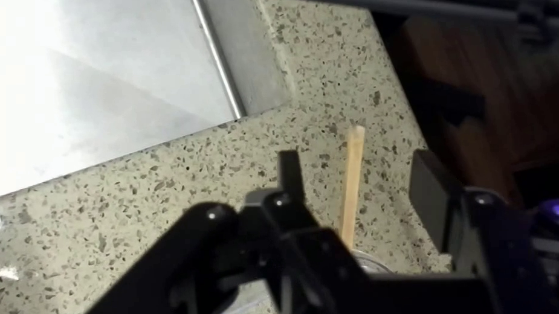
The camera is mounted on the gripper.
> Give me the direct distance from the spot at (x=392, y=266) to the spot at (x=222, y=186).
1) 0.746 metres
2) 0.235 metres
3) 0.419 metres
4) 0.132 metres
4
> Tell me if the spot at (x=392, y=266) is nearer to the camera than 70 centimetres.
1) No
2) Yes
2
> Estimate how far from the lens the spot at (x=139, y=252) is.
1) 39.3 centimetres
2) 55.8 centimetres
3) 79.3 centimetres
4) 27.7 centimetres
4
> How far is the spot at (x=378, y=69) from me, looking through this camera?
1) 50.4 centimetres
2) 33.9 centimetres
2
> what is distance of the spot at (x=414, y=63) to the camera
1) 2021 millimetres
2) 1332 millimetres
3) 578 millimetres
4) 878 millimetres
2
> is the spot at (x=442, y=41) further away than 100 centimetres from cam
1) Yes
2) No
1
